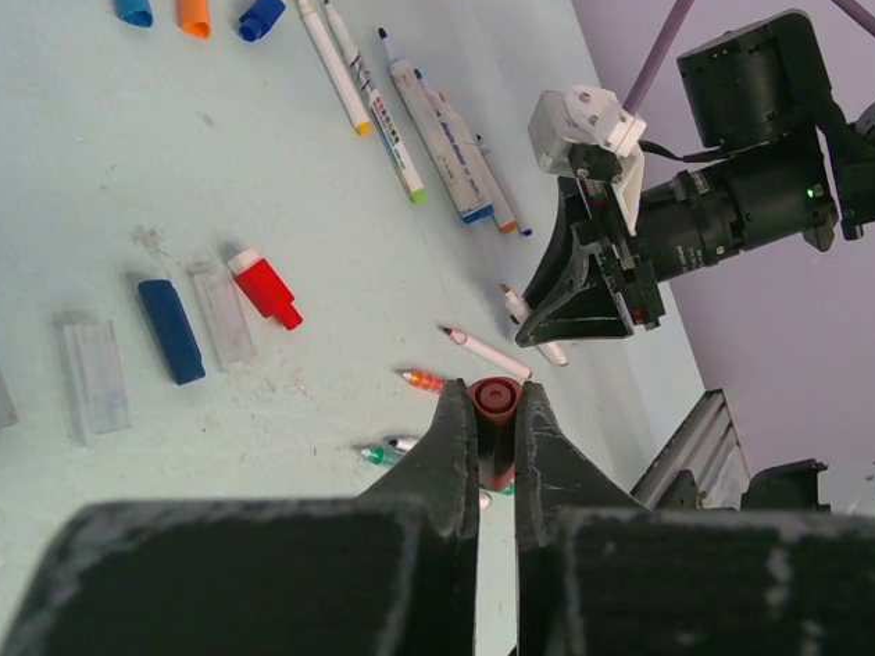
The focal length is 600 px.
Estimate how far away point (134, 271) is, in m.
0.23
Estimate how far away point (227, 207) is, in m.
0.27
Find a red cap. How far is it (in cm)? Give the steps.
Location: (257, 280)
Edge pixels: (239, 255), (293, 327)
Apparent size = √((293 − 239)² + (327 − 255)²) = 90 px
Physical size ≈ 3.9 cm
Distance from the camera = focal length × physical size ÷ apparent size = 600 × 3.9 ÷ 90 = 26.0 cm
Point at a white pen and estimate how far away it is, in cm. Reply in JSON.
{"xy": [347, 93], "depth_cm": 34.8}
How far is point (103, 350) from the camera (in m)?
0.21
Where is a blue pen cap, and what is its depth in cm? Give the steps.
Location: (156, 291)
Edge pixels: (152, 280), (192, 381)
Apparent size = √((192 − 152)² + (381 − 280)²) = 109 px
Physical size ≈ 4.1 cm
Distance from the camera = focal length × physical size ÷ apparent size = 600 × 4.1 ÷ 109 = 22.6 cm
